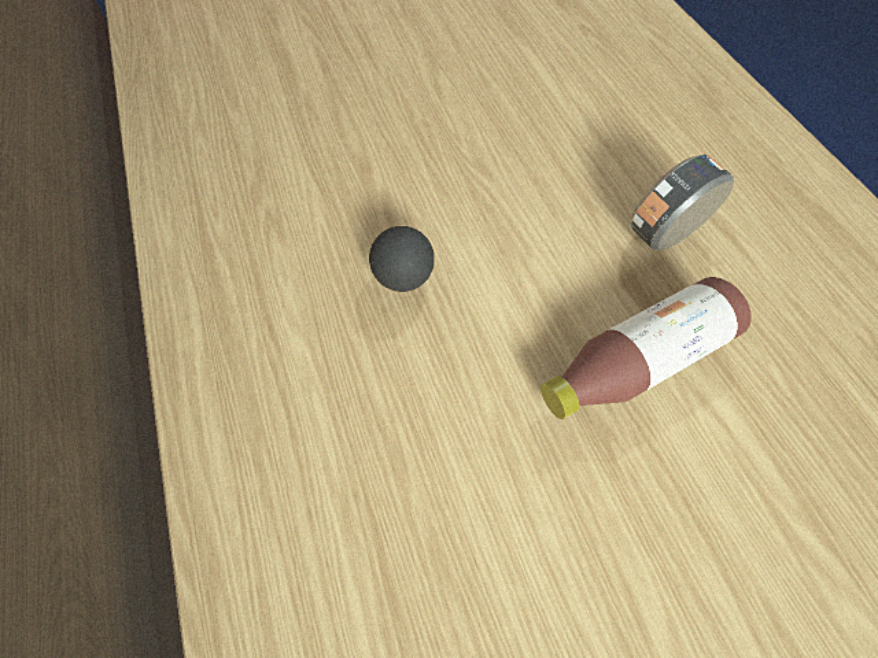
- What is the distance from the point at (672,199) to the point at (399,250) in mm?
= 228
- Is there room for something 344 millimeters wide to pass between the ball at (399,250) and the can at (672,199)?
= No.
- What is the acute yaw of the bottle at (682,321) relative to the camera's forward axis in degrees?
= 60
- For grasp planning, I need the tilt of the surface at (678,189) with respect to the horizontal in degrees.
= 36
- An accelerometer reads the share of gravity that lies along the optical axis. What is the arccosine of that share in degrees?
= 27
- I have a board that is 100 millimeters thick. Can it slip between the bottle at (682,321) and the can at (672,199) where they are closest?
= No.
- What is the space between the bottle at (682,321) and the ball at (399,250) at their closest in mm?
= 131
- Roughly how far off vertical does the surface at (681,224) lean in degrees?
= 0
